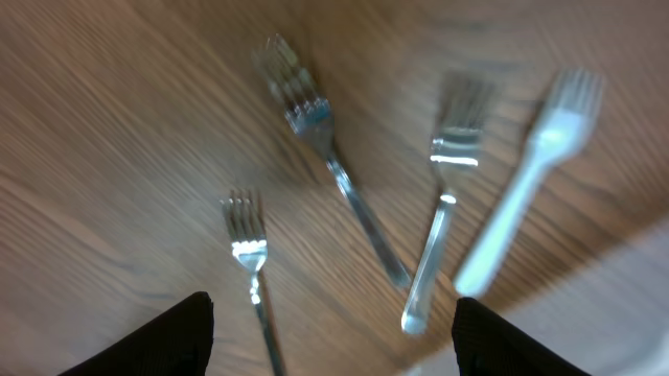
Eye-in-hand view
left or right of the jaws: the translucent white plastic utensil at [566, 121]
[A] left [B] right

B

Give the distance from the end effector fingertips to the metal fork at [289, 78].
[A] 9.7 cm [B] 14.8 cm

B

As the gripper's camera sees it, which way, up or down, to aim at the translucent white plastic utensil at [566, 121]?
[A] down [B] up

B

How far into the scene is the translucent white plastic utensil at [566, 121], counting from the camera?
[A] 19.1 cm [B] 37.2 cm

A

